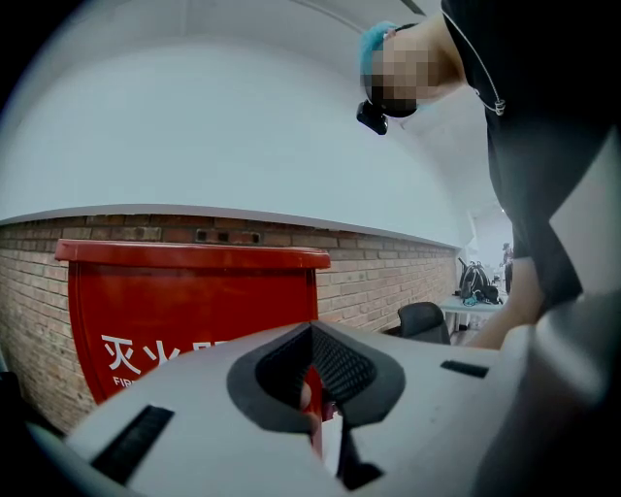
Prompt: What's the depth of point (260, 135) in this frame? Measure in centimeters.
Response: 42 centimeters

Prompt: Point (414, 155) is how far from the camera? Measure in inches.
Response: 42 inches

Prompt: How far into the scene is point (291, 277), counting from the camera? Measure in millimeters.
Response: 168 millimeters

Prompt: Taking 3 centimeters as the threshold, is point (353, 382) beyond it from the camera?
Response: Yes

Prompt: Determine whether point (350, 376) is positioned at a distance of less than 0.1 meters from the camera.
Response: Yes

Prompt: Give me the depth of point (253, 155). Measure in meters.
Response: 0.40 meters

